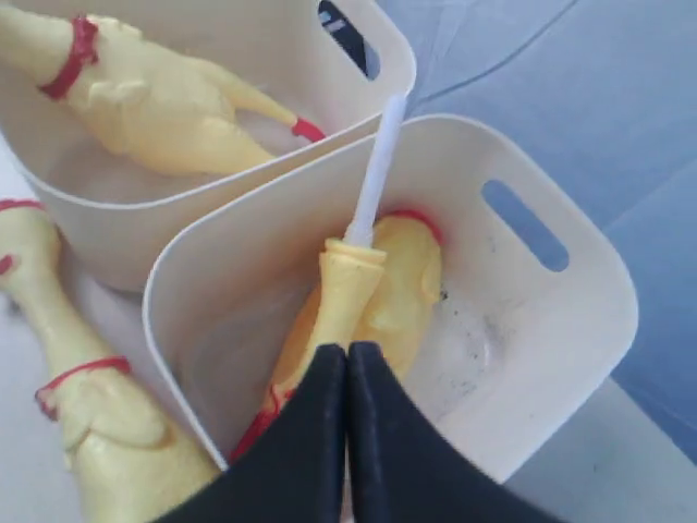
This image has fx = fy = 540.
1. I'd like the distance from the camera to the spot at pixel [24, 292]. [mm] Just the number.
320
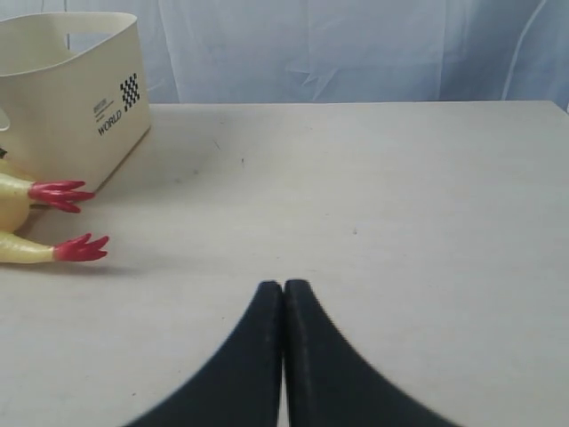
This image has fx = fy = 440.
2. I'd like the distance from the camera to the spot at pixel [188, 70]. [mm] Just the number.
783
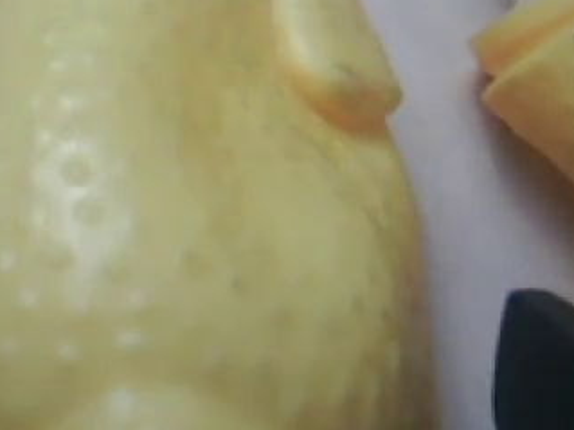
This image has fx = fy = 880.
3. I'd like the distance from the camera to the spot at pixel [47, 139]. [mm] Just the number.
86
